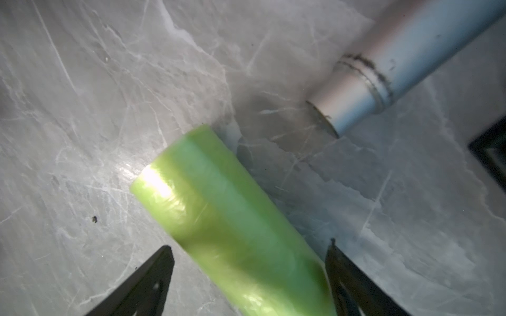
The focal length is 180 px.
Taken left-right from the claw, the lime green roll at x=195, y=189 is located 23mm left.
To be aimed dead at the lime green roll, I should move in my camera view up.
